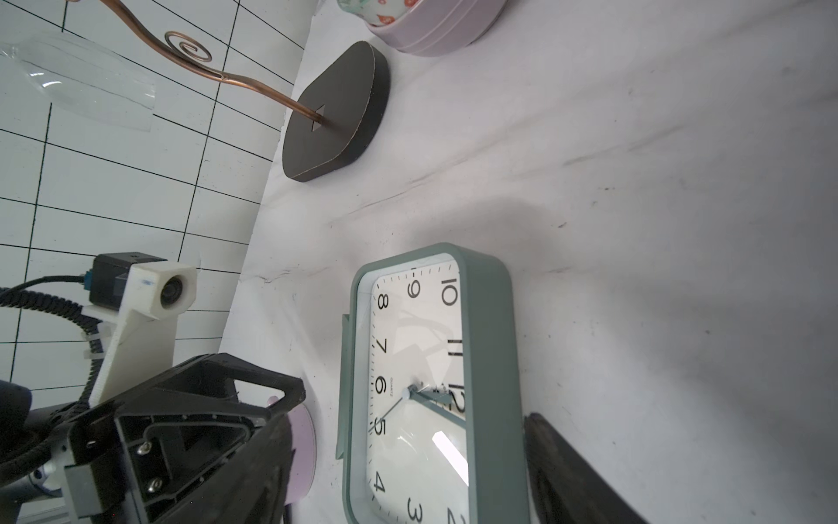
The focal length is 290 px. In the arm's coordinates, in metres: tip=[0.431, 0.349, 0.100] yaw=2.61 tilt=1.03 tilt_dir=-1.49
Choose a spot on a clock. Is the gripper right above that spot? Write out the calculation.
Clock: pixel (435, 385)
Going straight down, the gripper lands at: (476, 414)
Error right in the image ≈ -0.031 m
Error up in the image ≈ 0.009 m
Image right, in the arm's axes = (cos(yaw), sin(yaw)) = (cos(2.61), sin(2.61)) = (-0.862, 0.507)
Image up, in the arm's axes = (-sin(yaw), cos(yaw)) = (-0.507, -0.862)
Move = error right · image right + error up · image up = -0.031 · (-0.862, 0.507) + 0.009 · (-0.507, -0.862) = (0.022, -0.023) m
Goal = tip + move = (0.431, 0.349) + (0.022, -0.023) = (0.453, 0.326) m
Length of the move = √(0.022² + (-0.023)²) = 0.032 m
Lined up (within 0.02 m)? 0.032 ≥ 0.02, so no
